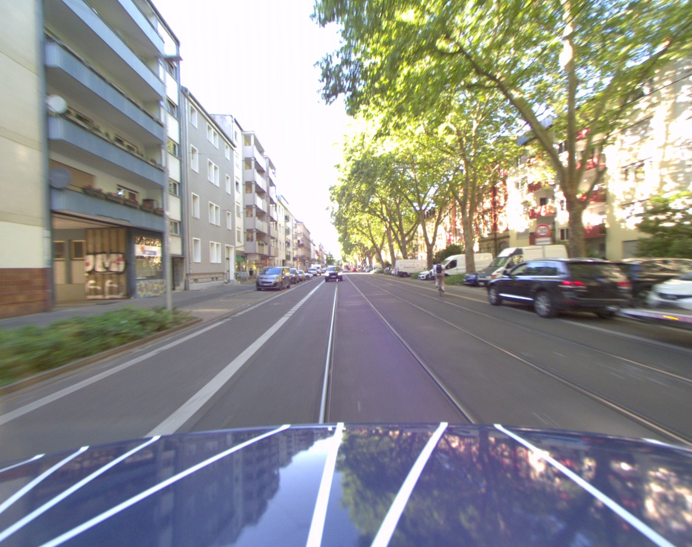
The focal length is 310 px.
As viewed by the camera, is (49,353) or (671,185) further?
(671,185)

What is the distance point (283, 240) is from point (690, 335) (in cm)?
5697

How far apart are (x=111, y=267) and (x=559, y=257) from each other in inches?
980

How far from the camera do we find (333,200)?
47.8 meters

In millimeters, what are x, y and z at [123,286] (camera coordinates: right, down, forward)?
(-11568, 648, 15676)

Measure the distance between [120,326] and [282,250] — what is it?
5060 centimetres

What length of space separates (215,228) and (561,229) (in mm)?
32080

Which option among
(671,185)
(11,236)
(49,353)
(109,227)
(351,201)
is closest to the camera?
(49,353)

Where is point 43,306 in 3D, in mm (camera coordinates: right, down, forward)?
(-11027, 1217, 10958)

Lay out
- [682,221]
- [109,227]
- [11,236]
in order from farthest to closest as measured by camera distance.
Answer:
[682,221] > [109,227] > [11,236]

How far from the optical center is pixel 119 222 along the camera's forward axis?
14.3 metres

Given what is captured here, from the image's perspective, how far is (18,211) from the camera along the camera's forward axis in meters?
10.2

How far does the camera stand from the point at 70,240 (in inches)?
616

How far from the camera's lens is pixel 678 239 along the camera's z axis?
1695 cm

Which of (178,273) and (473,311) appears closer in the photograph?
(473,311)

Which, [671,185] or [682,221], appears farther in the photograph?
[671,185]

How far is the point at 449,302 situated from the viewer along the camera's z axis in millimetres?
13946

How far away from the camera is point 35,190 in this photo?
10755 mm

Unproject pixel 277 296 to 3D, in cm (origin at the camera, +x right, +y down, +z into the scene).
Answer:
(-452, 148, 2000)

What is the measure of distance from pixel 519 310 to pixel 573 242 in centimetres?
476

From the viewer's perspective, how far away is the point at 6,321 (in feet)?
31.9

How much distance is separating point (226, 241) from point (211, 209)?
3.53 meters

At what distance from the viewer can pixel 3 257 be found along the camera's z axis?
9.70 meters
